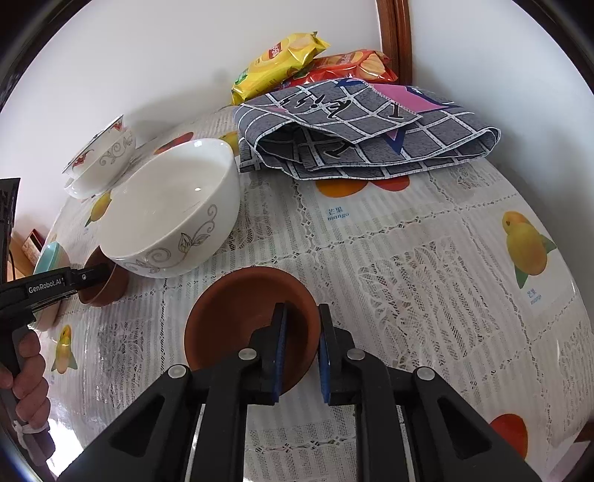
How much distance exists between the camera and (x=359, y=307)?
12.9cm

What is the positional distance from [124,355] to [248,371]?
147mm

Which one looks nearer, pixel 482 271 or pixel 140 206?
pixel 482 271

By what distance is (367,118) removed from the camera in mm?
202

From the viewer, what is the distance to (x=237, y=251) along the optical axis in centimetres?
16.9

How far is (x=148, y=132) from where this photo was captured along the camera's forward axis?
39.7 centimetres

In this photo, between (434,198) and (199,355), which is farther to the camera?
(434,198)

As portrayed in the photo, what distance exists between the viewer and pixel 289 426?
97 mm

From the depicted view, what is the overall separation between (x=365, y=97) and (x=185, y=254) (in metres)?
0.251

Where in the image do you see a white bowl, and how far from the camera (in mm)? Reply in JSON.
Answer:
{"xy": [175, 208], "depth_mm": 184}

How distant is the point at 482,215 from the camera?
5.82 inches

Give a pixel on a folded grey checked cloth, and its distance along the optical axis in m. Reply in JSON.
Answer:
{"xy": [371, 137], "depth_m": 0.187}

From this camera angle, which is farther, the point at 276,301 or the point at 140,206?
the point at 140,206

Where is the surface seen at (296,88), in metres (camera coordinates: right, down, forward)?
(-0.006, -0.211, 0.238)

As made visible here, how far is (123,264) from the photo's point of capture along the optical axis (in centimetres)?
11.0

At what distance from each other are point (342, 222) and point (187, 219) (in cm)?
10.8

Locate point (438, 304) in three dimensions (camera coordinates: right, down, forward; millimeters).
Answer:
(84, 31, 120)

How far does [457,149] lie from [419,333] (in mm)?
179

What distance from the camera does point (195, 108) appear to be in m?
0.393
